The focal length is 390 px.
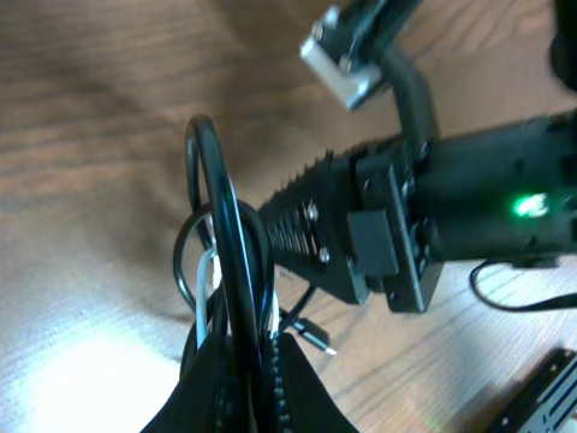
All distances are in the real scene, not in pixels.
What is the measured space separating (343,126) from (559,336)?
1.388 feet

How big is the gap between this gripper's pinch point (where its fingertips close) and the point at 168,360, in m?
0.20

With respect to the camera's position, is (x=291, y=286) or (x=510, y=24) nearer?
(x=291, y=286)

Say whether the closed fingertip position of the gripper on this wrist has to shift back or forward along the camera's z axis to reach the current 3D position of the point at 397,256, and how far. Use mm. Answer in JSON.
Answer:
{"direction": "forward", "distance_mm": 57}

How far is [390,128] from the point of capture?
1.253 feet

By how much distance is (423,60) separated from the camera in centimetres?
40.9

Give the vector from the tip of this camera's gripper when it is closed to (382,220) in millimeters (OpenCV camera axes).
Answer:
(44, -32, 53)

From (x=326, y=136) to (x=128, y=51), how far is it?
0.560ft

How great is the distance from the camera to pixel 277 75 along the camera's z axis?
31.7 cm

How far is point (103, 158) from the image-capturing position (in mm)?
245

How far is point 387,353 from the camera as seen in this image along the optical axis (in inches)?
14.80

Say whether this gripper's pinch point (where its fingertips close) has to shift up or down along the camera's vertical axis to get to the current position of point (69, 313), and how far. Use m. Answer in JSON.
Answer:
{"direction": "down", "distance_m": 0.027}

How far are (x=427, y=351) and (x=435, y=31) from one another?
1.077ft

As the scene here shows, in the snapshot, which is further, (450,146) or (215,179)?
(450,146)

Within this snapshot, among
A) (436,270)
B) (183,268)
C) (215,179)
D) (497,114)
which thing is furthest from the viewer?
(497,114)

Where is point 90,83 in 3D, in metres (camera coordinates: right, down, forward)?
(-0.128, -0.086, 0.242)

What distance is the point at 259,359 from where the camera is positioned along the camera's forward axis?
84 millimetres

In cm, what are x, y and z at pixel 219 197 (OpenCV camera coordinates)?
(-1.6, -0.4, 8.7)

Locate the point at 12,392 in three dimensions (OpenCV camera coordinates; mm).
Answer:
(-164, 105, 215)

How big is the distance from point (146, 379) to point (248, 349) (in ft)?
0.69

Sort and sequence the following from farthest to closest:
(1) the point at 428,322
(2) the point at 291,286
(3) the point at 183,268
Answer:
(1) the point at 428,322, (2) the point at 291,286, (3) the point at 183,268

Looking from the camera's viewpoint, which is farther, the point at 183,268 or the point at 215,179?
the point at 183,268

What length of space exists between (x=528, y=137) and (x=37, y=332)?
10.57 inches

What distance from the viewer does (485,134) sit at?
159 mm

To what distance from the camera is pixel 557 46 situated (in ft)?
0.41

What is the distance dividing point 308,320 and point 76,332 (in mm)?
172

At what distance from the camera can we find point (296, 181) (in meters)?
0.17
